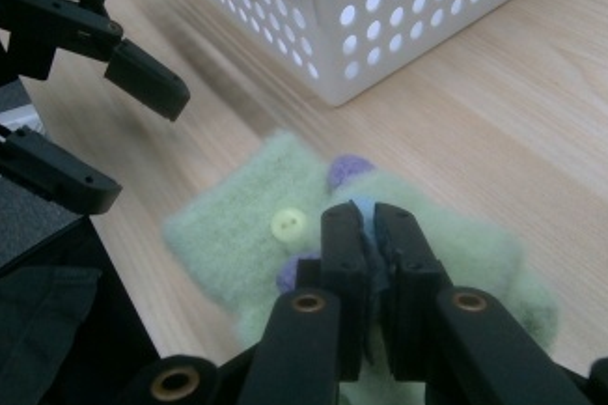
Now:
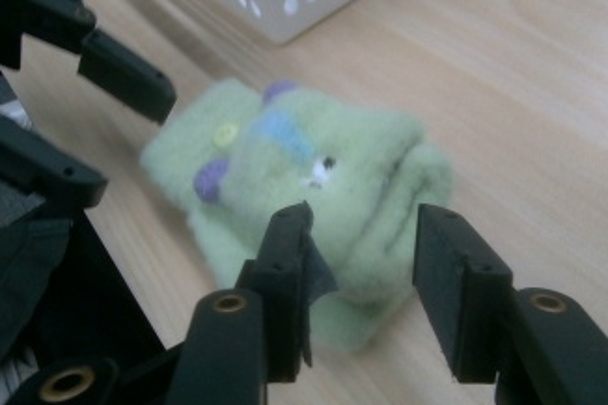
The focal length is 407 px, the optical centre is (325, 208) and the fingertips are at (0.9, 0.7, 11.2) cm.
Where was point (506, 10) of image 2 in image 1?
[579, 85]
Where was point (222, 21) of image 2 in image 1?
[274, 76]
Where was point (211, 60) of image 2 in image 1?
[260, 118]
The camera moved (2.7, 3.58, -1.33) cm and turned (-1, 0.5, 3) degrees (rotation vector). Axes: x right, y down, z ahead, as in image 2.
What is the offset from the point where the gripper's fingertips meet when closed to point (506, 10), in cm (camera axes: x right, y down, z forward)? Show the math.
Same point in image 1: (579, 85)
Lens distortion: small
With the camera's turn undone = (579, 85) rotated by (1, -0.5, -3) degrees = (569, 65)
Parallax in x = 569 − 506 = 63 px
Pixels from centre = 569 − 325 = 244 px
Depth = (focal length × move right − pixels from centre × move ahead) ÷ parallax = (407 × 2.7 − 244 × (-1.33)) ÷ 63 = (1098.9 − (-324.52)) ÷ 63 = 1423.42 ÷ 63 = 22.6 cm
Right of the camera ≈ 10.1 cm
Down from the camera ≈ -11.1 cm
From the fingertips = (right, down, depth) − fingertips = (10.1, -11.1, 22.6) − (0.9, 0.7, 11.2) = (9.2, -11.8, 11.4) cm
Between the fingers? no
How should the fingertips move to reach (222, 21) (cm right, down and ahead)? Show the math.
Same point in image 1: (274, 76)
Lens distortion: small
With the camera's turn undone = (274, 76) rotated by (1, -0.5, -3) degrees = (263, 71)
Parallax in y = 71 − 21 = 50 px
Pixels from centre = 71 − 208 = -137 px
Depth = (focal length × move down − pixels from centre × move ahead) ÷ parallax = (407 × 3.58 − (-137) × (-1.33)) ÷ 50 = (1457.06 − 182.21) ÷ 50 = 1274.85 ÷ 50 = 25.5 cm
Right of the camera = (x − centre x) × depth ÷ focal length = (222 − 325) × 25.5 ÷ 407 = -6.5 cm
Down from the camera = (y − centre y) × depth ÷ focal length = (21 − 208) × 25.5 ÷ 407 = -11.7 cm
From the fingertips = (right, down, depth) − fingertips = (-6.5, -11.7, 25.5) − (0.9, 0.7, 11.2) = (-7.4, -12.4, 14.3) cm
Between the fingers? no
